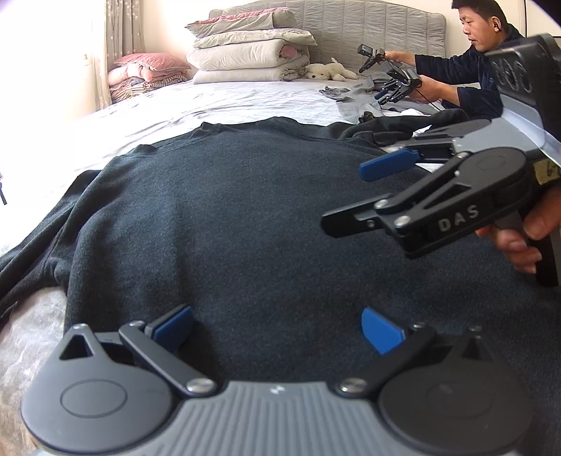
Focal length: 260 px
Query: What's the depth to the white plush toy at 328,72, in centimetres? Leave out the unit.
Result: 118.5
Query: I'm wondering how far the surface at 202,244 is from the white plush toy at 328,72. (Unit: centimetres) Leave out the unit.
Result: 142.2
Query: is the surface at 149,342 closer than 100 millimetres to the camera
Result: Yes.
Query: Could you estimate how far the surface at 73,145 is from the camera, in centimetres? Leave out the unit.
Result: 52.0
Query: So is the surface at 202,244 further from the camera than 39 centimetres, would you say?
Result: No.
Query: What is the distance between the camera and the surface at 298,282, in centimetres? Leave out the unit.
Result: 16.0
